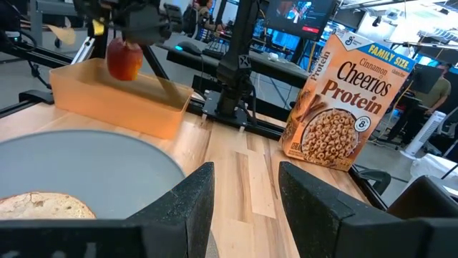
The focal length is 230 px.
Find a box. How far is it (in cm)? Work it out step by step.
Location: (358, 76)
Edge pixels: (312, 162), (376, 43)
Size in pixels = √((376 - 312)² + (162 - 43)²) = 135 px
Actual size ≈ 29.5 cm
Depth = focal length · actual size / size in pixels = 230 · 29.5 / 135 = 50.3 cm
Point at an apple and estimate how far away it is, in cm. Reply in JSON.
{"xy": [124, 53], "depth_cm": 46.4}
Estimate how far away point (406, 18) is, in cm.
449.6
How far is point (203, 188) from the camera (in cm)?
7.8
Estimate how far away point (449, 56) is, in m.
3.94
